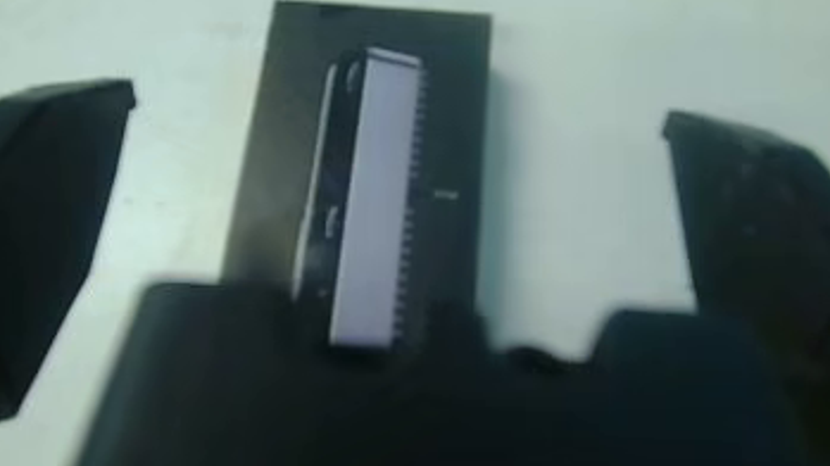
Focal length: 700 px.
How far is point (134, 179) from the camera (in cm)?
18.3
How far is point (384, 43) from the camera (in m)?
0.166
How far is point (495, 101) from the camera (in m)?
0.189
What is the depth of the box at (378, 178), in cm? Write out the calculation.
Real span ≈ 5.2 cm
Edge pixels: (243, 168), (478, 186)
Apparent span = sqrt((478 - 243)^2 + (186 - 168)^2) = 236 px
Distance = focal length * real span / apparent span = 700 * 5.2 / 236 = 15.4 cm
